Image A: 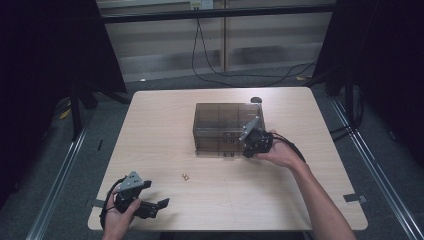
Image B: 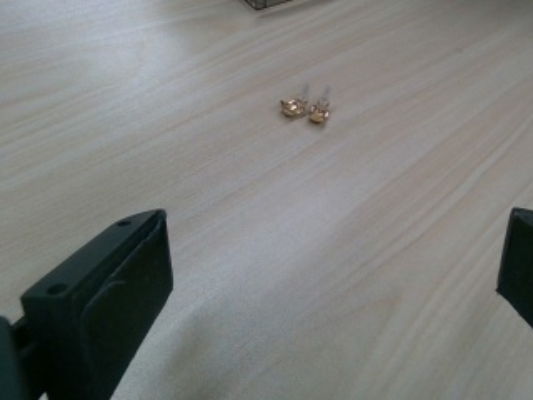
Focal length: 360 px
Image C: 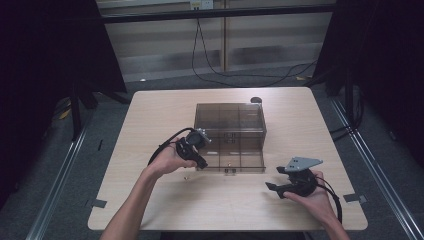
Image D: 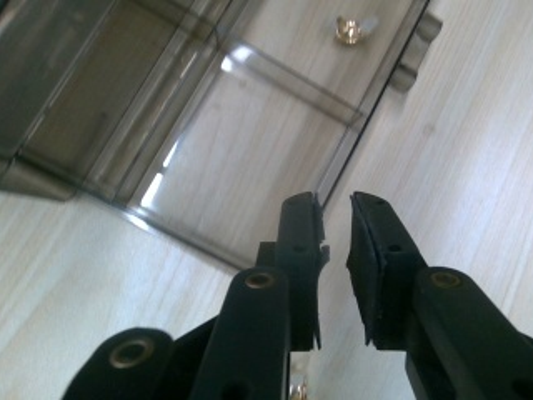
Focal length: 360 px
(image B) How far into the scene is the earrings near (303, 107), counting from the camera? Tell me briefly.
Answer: Maybe 7.2 inches.
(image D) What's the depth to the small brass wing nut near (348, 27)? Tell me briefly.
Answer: Around 6.1 inches.
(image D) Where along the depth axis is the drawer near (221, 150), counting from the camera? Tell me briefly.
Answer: About 5.9 inches from the camera.
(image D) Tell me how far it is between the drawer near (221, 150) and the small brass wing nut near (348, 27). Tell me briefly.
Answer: Roughly 3.1 inches in a straight line.
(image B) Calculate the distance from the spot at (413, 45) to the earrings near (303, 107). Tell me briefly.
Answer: Straight line: 4.0 inches.
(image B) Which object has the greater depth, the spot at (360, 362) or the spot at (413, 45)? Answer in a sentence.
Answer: That would be the spot at (413, 45).
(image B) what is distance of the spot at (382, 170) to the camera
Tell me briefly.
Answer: Maybe 6.6 inches.
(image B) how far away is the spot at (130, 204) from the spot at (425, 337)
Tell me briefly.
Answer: Just about 4.9 inches.
